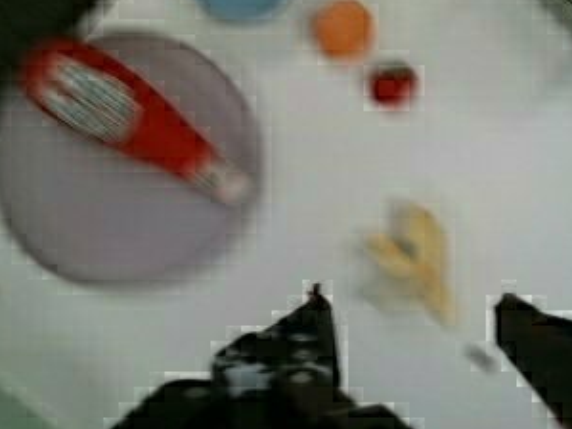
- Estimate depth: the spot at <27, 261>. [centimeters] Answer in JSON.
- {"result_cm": 59.1}
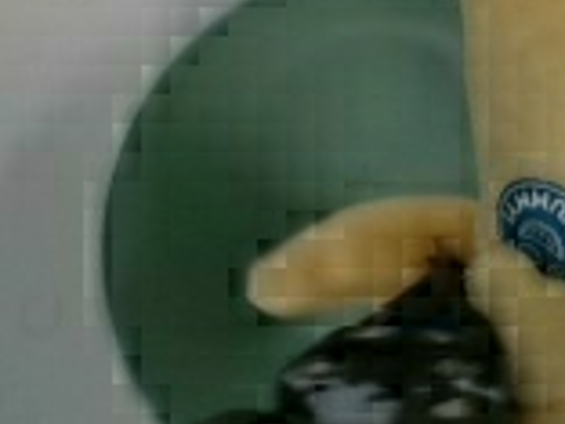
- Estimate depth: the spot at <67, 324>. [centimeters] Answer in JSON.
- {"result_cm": 28.8}
